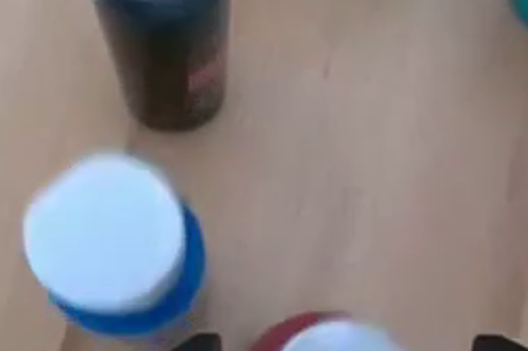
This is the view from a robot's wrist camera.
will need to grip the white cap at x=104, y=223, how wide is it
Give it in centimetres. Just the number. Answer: 2.5
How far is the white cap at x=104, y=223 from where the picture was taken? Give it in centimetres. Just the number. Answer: 10.8
